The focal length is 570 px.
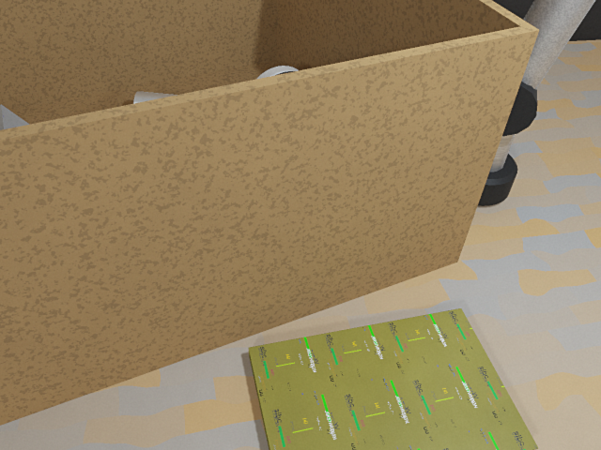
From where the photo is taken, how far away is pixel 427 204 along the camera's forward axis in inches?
17.12

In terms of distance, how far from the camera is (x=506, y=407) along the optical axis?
40.3 centimetres

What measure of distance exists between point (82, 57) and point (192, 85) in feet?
0.421

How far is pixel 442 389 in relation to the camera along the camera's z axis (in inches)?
16.17

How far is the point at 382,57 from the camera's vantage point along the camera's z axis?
0.326 meters

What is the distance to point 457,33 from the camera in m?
0.419

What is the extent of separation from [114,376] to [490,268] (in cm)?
32.8

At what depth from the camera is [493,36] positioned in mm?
352

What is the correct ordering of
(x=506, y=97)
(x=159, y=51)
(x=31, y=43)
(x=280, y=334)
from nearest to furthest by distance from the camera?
(x=506, y=97), (x=280, y=334), (x=31, y=43), (x=159, y=51)

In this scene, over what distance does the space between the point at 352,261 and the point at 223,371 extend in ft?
0.420

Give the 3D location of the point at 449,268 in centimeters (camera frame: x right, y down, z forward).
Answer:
(13.3, 3.9, 50.9)

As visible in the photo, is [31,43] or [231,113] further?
[31,43]

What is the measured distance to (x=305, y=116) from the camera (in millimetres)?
325

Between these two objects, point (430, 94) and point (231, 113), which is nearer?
point (231, 113)

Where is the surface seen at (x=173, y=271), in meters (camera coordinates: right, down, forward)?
(-0.081, 0.029, 0.362)

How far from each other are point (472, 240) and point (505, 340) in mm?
112

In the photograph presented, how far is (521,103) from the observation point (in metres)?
0.488
